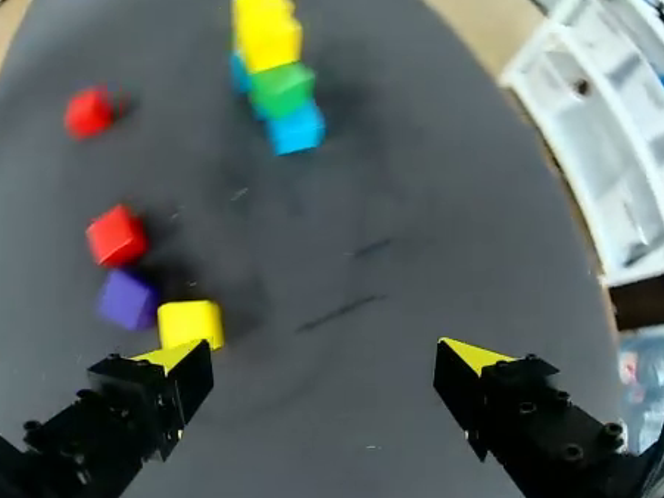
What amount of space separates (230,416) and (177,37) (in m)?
0.367

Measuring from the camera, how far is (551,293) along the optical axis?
0.791 ft

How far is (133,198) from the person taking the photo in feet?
0.681

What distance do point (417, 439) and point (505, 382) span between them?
16.9cm

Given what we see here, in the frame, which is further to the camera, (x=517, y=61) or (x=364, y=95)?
(x=517, y=61)

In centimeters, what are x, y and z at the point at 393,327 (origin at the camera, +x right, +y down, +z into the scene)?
(4.4, 5.6, 21.4)

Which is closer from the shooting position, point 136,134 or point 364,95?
point 136,134

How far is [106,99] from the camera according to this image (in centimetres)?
22.3

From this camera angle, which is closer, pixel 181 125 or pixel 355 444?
pixel 355 444

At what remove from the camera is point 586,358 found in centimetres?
23.0

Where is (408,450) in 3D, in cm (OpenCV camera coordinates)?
(5.6, 15.1, 19.2)

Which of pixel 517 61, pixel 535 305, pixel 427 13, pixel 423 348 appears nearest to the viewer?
pixel 423 348

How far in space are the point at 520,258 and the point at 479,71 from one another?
229mm

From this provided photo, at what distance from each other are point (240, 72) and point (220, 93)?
1.22 inches

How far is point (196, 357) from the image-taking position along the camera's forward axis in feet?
0.300

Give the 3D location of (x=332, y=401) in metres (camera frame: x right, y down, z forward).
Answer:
(0.000, 0.105, 0.196)

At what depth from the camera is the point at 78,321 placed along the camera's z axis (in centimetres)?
17.8

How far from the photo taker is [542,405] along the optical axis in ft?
0.189

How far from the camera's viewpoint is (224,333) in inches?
7.75

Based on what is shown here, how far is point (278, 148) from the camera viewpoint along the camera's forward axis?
22.8 centimetres

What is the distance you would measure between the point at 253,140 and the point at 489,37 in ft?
6.375

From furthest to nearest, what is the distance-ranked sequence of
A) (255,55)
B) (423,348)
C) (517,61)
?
(517,61) > (423,348) > (255,55)

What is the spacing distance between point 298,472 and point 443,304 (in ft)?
0.543
